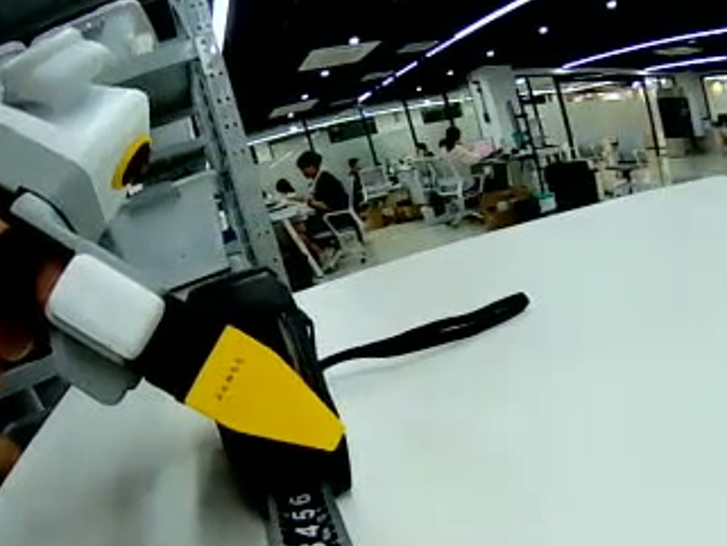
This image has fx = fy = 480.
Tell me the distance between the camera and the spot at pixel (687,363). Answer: approximately 0.188 m
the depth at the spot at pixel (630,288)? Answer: approximately 0.301 m
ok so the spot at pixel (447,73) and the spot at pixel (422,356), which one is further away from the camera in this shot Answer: the spot at pixel (447,73)
